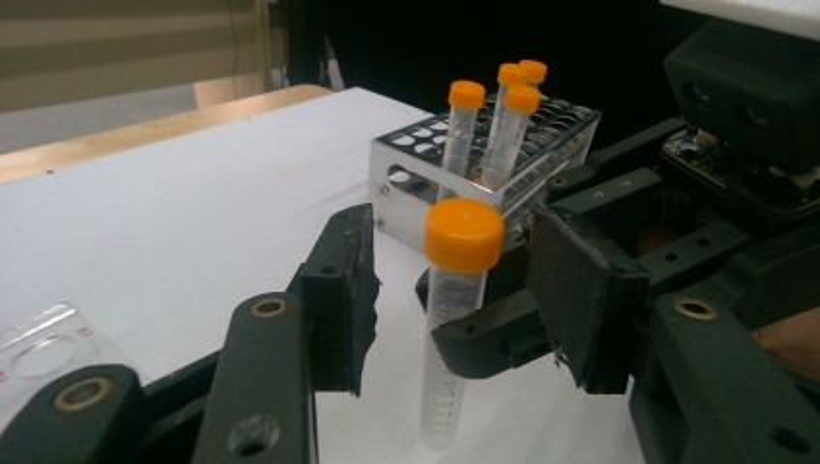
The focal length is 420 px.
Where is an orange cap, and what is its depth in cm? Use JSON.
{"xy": [465, 223], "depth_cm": 11.2}
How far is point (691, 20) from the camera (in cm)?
79.0
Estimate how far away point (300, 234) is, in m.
0.33
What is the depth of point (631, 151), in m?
0.16
